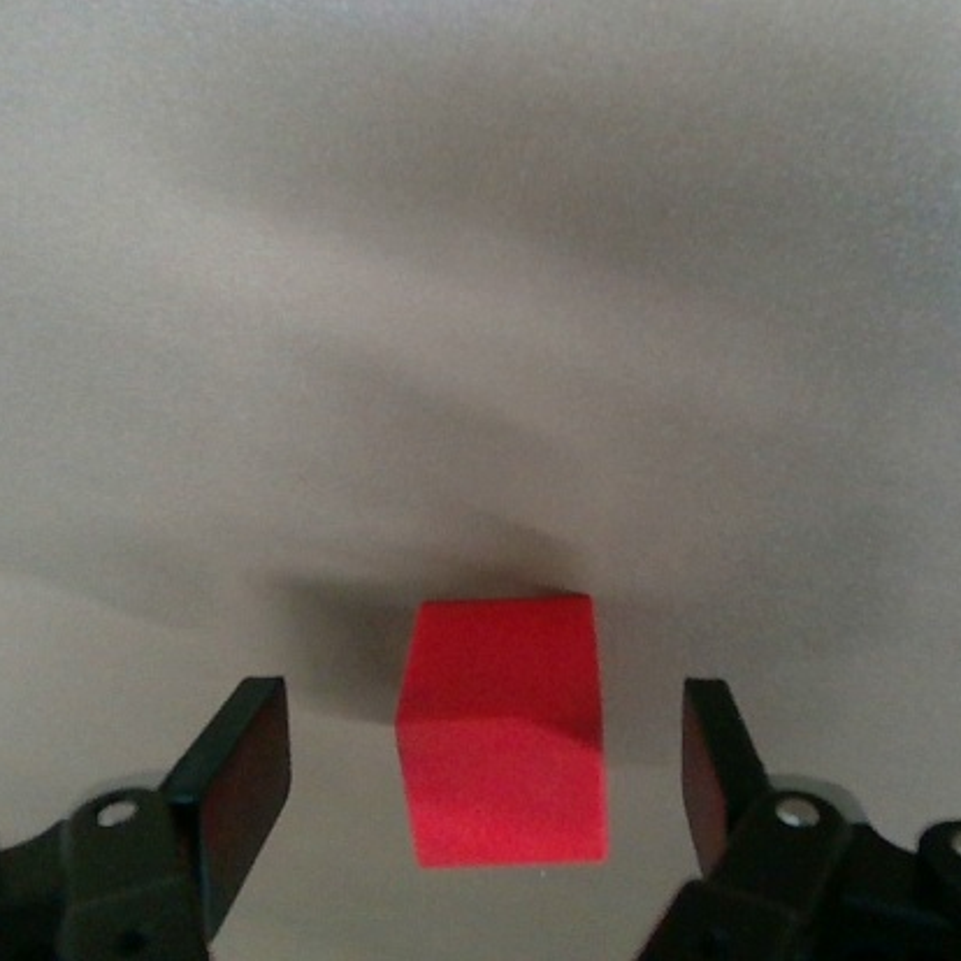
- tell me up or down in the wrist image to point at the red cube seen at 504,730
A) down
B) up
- B) up
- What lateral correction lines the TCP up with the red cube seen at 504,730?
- 0.005 meters right
